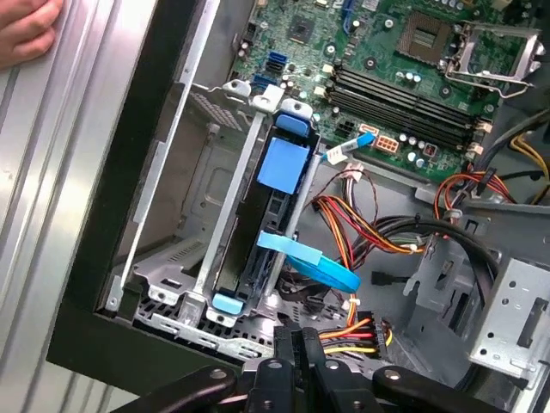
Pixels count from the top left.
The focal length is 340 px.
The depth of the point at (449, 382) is 25 cm.
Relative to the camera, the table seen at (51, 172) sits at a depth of 35 cm.
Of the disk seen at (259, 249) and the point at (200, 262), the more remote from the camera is the point at (200, 262).
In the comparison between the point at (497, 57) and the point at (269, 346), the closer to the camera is the point at (269, 346).
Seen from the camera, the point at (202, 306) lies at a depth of 20 cm.
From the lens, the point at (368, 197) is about 33 cm away.
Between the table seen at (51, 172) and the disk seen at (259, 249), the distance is 28 cm.
